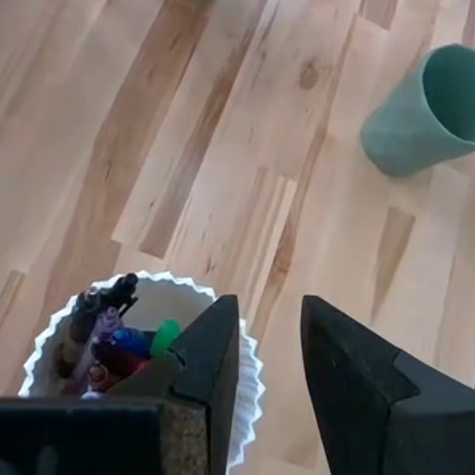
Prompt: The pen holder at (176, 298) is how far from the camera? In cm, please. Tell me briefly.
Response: Around 22.6 cm.

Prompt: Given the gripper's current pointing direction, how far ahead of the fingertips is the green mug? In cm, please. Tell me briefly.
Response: About 25.1 cm along the axis.

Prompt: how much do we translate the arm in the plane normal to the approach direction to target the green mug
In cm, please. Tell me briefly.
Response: Approximately 14.1 cm to the right and 2.2 cm up.

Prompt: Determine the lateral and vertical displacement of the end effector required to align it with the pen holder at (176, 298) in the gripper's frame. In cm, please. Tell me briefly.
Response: Move 4.2 cm to the left and 5.1 cm down.

